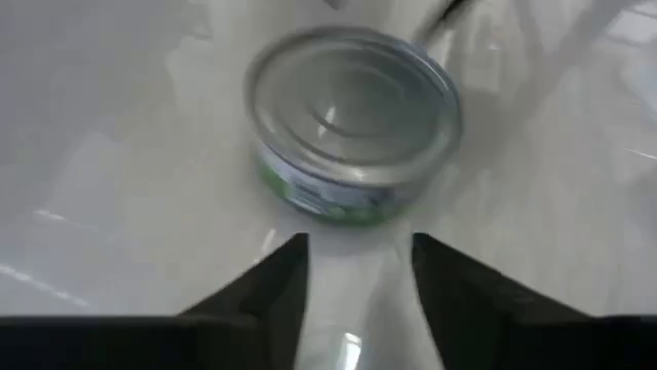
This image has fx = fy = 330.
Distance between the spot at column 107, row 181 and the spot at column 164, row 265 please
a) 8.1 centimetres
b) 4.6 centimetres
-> b) 4.6 centimetres
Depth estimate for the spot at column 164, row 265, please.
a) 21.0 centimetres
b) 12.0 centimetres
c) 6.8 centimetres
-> b) 12.0 centimetres
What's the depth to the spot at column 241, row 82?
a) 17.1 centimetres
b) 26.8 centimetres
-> a) 17.1 centimetres
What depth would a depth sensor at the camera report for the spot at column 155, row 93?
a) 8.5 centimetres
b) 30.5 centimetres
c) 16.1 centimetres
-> c) 16.1 centimetres
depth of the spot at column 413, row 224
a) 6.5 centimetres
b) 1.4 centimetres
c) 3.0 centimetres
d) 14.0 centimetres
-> d) 14.0 centimetres
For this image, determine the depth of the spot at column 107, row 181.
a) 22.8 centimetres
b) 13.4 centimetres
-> b) 13.4 centimetres
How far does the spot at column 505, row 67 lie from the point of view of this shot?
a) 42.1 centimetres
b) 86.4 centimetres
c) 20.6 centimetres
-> c) 20.6 centimetres
